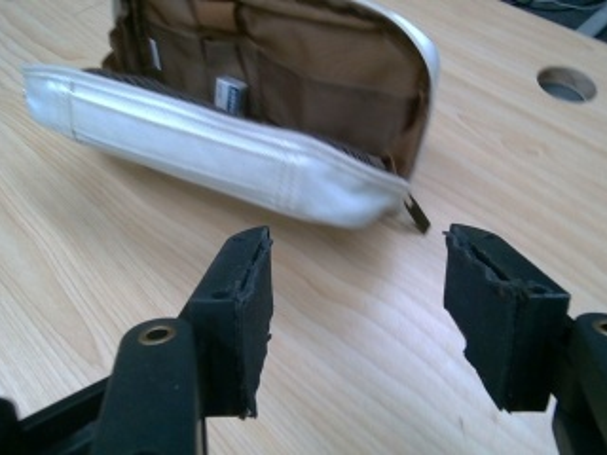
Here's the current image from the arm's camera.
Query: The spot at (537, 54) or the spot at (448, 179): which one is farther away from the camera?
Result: spot at (537, 54)
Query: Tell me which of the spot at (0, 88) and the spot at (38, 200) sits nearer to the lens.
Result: spot at (38, 200)
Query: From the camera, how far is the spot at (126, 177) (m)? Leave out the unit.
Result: 0.288
